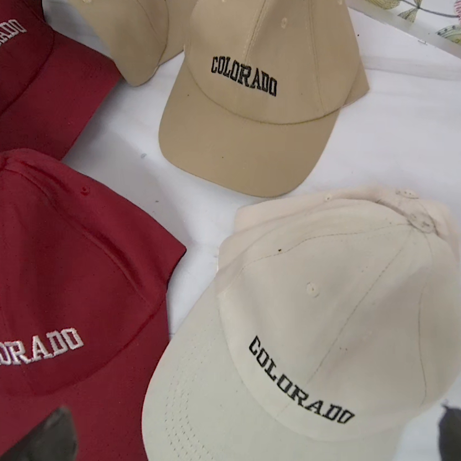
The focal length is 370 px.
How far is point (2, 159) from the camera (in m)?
0.251
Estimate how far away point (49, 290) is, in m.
0.260
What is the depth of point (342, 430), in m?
0.243
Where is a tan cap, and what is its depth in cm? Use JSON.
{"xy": [273, 67], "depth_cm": 34.3}
